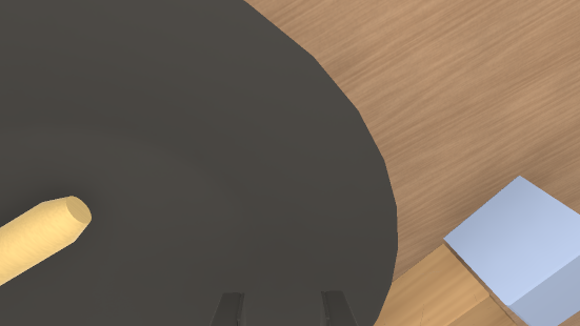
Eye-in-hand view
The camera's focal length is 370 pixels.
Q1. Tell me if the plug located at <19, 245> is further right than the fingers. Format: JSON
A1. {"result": false}

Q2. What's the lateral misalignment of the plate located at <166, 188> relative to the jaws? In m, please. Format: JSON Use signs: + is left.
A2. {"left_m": 0.035}

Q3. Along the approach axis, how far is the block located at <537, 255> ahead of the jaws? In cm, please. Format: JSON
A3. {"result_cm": 1.0}

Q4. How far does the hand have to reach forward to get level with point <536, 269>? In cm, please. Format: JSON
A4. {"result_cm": 0.7}

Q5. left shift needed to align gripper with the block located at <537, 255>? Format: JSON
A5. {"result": false}

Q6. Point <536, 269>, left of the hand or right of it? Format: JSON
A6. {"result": "right"}

